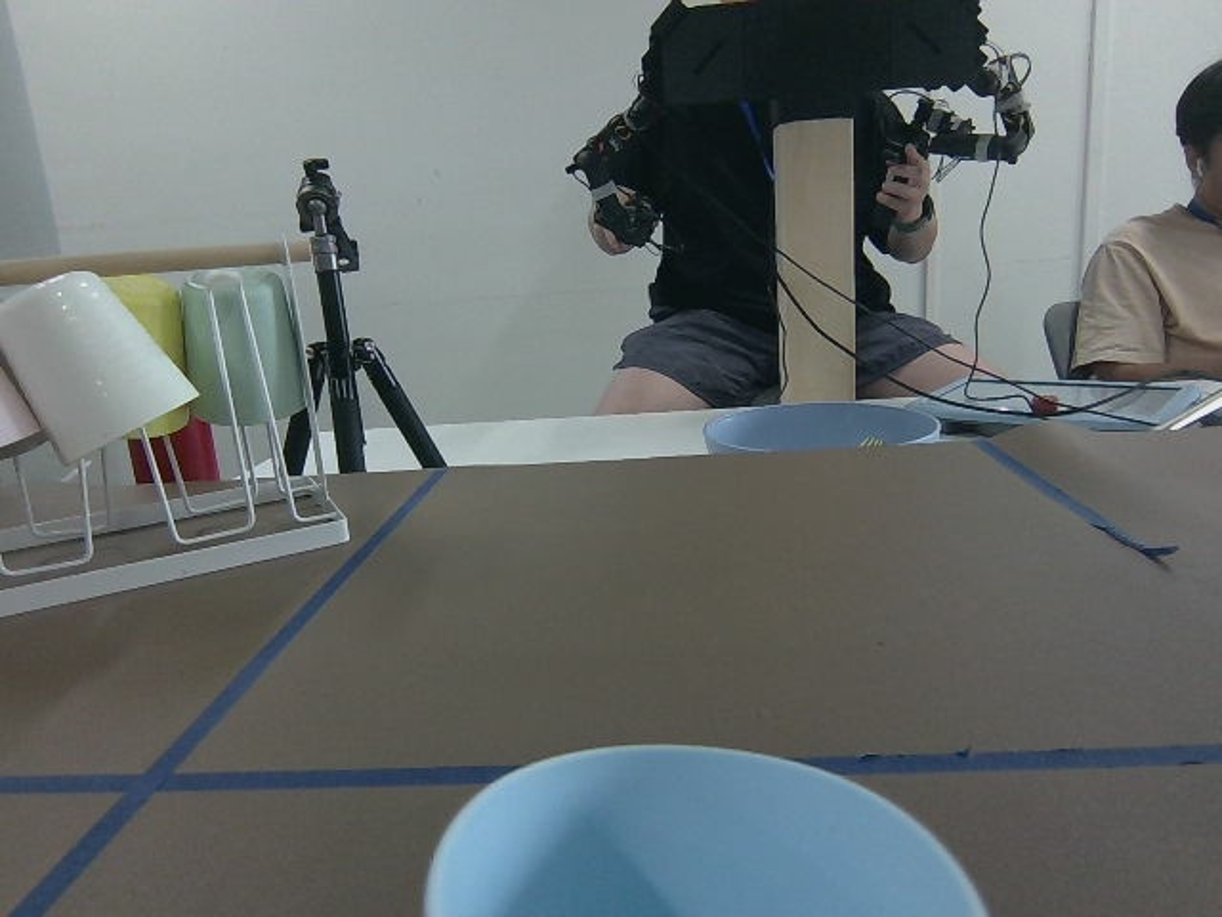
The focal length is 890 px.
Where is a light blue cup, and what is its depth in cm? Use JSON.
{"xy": [812, 425], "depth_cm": 84.3}
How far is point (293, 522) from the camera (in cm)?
55.6
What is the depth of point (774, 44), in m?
1.131
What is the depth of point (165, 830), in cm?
27.2
